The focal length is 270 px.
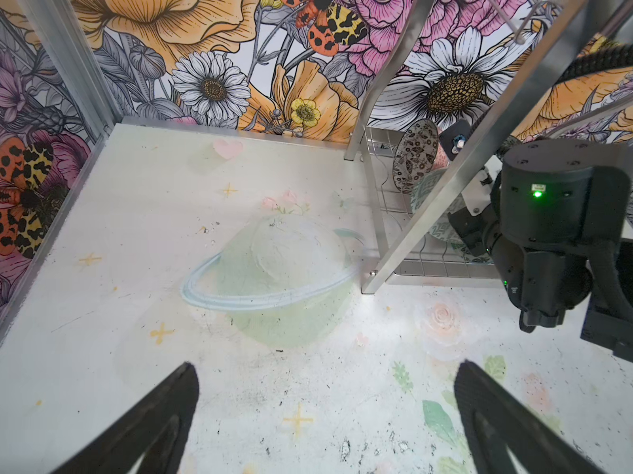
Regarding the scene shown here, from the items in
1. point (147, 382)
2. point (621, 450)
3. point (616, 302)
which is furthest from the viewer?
point (621, 450)

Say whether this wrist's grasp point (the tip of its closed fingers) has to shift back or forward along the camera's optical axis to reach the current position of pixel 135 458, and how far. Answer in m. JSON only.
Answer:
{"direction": "back", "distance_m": 0.029}

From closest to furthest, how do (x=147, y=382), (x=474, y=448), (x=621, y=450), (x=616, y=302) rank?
1. (x=474, y=448)
2. (x=616, y=302)
3. (x=147, y=382)
4. (x=621, y=450)

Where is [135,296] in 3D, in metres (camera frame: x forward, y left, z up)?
(0.345, 0.225, -0.069)

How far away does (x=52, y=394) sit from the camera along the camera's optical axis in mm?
287

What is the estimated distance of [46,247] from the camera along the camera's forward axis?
1.208 feet

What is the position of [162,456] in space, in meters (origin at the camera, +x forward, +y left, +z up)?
(0.082, 0.044, -0.060)

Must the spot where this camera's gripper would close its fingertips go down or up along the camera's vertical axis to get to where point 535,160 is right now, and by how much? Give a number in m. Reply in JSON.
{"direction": "up", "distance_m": 0.097}

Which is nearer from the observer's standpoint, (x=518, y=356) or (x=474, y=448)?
(x=474, y=448)

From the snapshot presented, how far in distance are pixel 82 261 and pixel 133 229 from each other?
6.6 cm

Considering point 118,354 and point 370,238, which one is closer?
point 118,354

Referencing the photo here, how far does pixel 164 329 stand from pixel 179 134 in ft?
1.073

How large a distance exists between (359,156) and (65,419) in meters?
0.538

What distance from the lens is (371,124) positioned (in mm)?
548

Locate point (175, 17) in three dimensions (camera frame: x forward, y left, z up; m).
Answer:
(0.393, 0.207, 0.303)

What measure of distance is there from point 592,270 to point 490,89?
45.6 cm

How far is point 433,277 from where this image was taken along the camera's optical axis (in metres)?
0.404

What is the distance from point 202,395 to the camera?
12.07 inches

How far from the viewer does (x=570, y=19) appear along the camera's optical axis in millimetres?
123

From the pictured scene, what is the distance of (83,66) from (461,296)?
26.92 inches

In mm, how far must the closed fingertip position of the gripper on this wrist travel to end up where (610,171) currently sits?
194

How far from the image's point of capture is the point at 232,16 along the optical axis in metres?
0.393

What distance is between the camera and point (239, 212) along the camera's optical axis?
432 mm

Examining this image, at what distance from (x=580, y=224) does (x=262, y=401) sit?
0.331 meters

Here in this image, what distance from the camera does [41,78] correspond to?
1.250 ft

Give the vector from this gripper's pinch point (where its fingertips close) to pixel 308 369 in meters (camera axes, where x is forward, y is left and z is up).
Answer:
(0.240, 0.013, -0.105)

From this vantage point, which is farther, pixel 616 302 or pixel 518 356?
pixel 518 356
